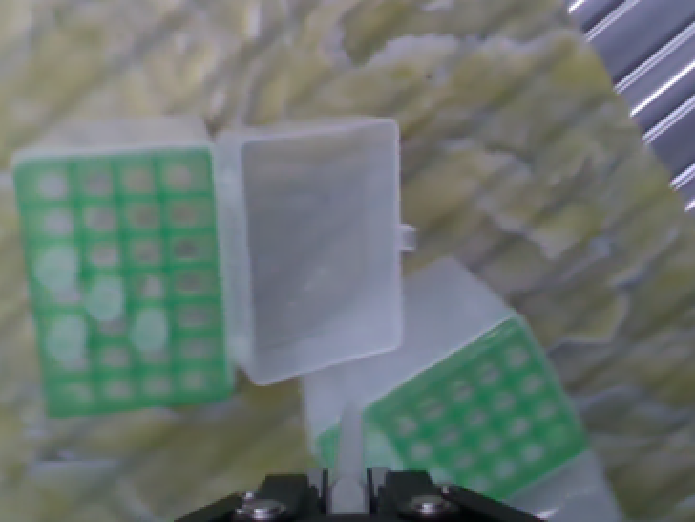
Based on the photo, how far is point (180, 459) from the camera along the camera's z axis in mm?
566

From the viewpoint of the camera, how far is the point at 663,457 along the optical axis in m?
0.63

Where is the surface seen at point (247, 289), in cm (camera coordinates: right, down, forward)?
(-4.8, 1.4, 41.0)

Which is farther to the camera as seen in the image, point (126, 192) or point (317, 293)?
point (317, 293)

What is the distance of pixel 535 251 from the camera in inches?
22.19

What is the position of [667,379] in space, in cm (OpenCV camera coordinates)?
(22.7, 8.4, 61.0)

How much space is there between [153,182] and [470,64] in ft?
0.75

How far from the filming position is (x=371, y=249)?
1.552 ft

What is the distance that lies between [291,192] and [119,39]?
0.426 feet

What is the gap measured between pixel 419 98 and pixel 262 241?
0.423 feet

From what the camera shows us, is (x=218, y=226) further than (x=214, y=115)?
No

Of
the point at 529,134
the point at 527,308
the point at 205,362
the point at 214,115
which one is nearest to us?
the point at 205,362

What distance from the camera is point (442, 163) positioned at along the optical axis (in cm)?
53.5

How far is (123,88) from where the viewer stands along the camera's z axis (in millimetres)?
490

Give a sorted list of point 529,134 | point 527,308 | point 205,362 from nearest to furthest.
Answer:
point 205,362 → point 529,134 → point 527,308

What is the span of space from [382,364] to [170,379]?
120 millimetres

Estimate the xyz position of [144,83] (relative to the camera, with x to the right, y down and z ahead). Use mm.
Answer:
(-115, -101, 491)

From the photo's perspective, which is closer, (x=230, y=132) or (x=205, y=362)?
(x=205, y=362)

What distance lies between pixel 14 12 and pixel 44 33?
1.8 cm

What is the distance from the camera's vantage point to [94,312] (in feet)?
1.27

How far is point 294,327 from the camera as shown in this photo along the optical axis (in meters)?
0.54

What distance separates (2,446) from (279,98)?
0.28 meters

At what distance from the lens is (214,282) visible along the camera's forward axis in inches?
15.62
